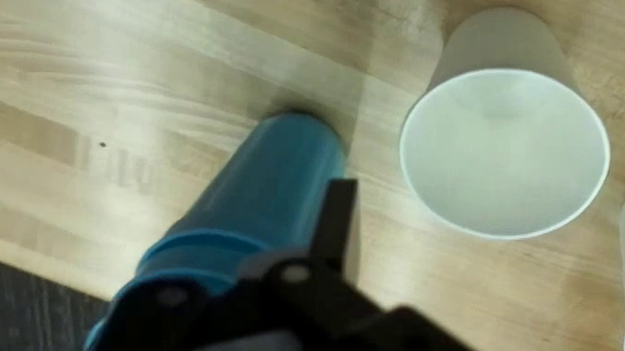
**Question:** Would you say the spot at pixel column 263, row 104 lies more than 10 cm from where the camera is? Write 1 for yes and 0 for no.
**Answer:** 1

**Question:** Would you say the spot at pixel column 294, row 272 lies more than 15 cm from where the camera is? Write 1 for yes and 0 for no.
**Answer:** 0

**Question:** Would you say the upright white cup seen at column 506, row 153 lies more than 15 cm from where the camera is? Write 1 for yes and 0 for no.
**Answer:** 1

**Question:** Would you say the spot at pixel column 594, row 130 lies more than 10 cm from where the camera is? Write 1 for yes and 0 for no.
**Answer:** 1

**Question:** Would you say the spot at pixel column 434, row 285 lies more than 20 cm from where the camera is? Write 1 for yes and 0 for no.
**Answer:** 1

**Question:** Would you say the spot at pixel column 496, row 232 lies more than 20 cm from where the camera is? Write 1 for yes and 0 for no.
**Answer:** 1

